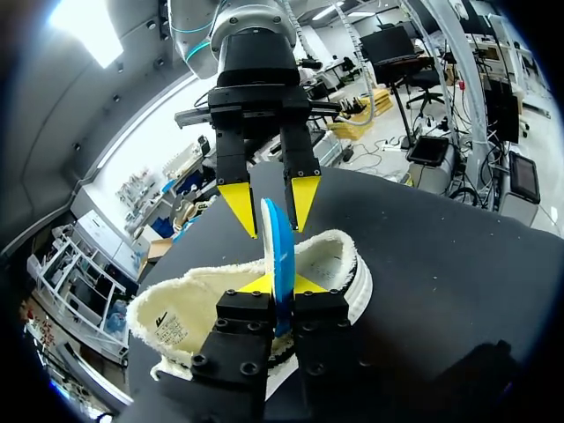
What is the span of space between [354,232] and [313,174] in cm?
9.6

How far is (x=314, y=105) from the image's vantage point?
0.450 feet

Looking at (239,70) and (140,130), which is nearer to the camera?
(239,70)

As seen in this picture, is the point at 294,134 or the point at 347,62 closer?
the point at 294,134

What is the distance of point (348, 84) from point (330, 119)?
4.045m

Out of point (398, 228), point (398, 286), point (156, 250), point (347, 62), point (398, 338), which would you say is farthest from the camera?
point (347, 62)

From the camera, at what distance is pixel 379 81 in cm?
236.9

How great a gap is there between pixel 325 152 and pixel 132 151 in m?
4.423

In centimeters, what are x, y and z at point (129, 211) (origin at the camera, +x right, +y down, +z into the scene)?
(-384.9, 13.4, 345.8)

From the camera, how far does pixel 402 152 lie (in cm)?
135.3

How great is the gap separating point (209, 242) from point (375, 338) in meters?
0.368

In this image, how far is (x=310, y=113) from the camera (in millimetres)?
141

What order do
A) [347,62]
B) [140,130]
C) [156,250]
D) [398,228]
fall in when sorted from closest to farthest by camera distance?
[398,228] < [156,250] < [140,130] < [347,62]

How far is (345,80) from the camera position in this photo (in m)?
4.784

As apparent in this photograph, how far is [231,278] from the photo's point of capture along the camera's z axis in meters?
0.134

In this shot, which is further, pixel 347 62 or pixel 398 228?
pixel 347 62

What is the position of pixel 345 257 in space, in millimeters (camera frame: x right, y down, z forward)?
(46, 38, 131)

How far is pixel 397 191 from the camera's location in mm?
197

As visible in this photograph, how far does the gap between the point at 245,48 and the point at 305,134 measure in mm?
95

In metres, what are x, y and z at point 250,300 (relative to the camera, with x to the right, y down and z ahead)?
(-0.015, 0.044, 0.079)

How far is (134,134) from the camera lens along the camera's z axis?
3.148 meters

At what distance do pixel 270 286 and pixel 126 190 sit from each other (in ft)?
16.706

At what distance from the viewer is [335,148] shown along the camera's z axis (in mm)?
1732
